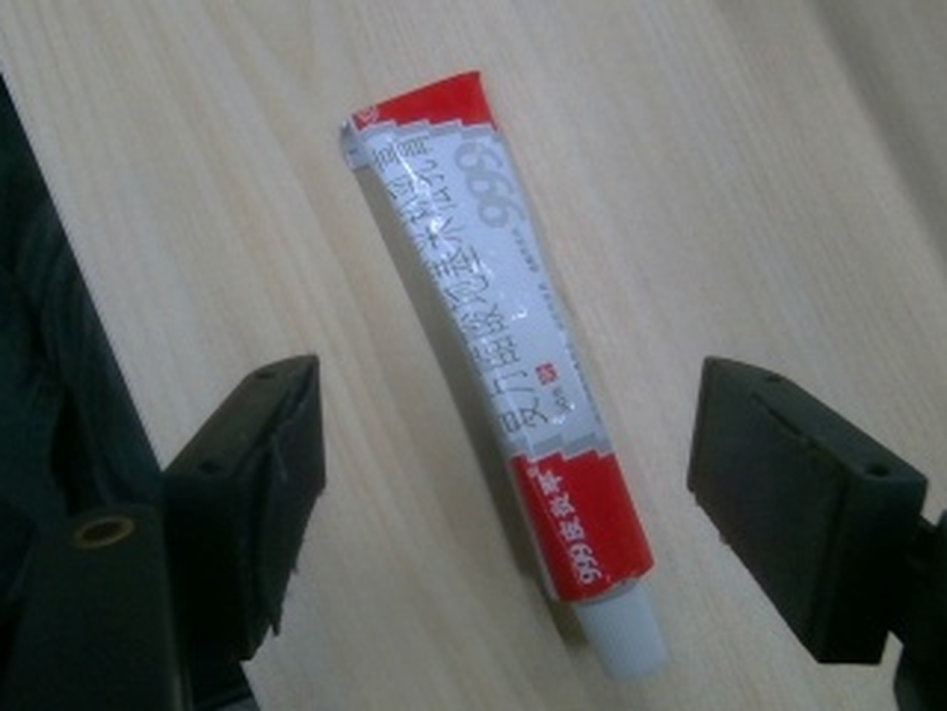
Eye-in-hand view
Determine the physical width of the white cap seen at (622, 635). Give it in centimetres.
1.3cm
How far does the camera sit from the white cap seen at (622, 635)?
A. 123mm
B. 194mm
A.
